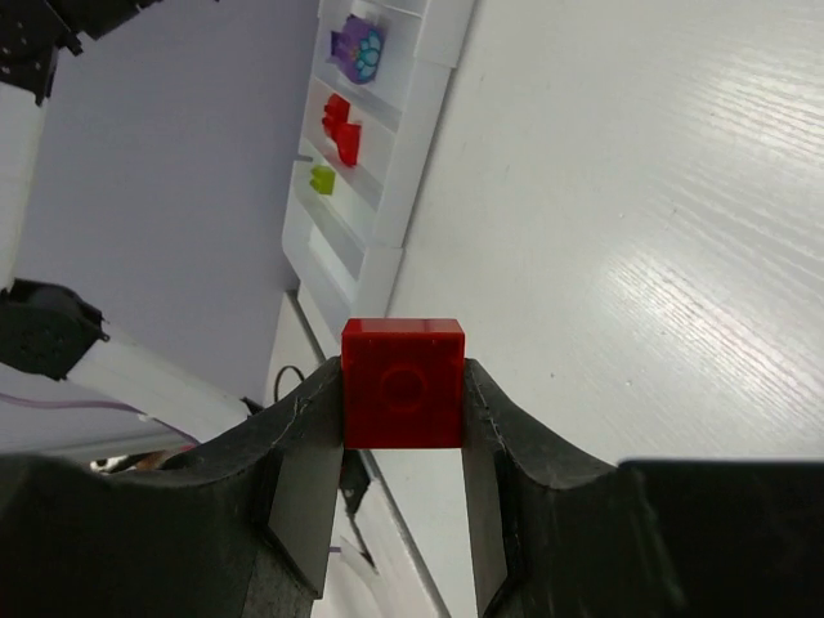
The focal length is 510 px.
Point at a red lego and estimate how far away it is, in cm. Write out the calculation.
Location: (403, 381)
Edges: (402, 319), (402, 448)
Size in pixels = 448 - 319 = 129 px
True size ≈ 3.4 cm
Distance from the camera = focal length * true size / size in pixels = 510 * 3.4 / 129 = 13.4 cm
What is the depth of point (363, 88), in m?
0.599
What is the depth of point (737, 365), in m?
0.254
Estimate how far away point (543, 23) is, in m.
0.358
